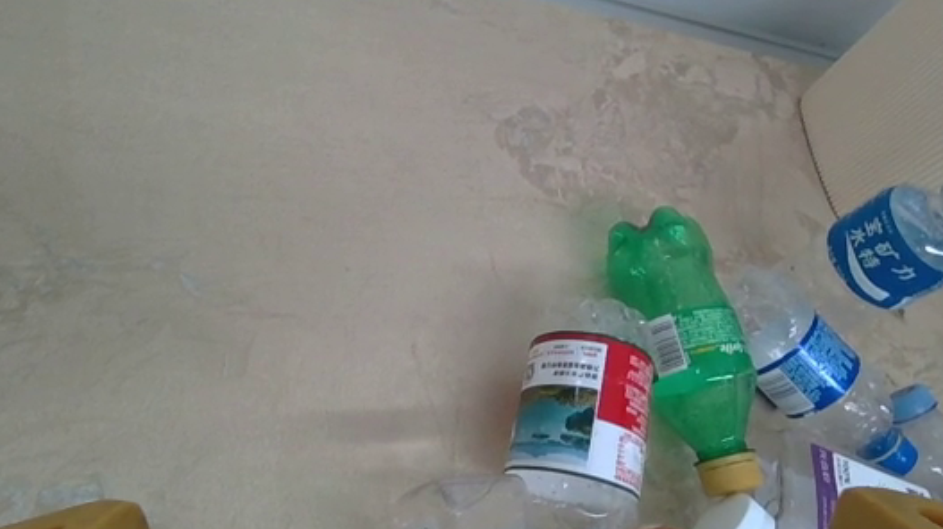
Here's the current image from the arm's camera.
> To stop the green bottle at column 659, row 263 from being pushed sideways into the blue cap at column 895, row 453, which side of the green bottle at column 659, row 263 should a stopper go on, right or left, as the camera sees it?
right
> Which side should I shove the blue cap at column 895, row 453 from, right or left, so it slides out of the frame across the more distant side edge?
right
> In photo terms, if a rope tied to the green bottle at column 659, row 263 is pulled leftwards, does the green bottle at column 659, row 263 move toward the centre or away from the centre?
toward the centre
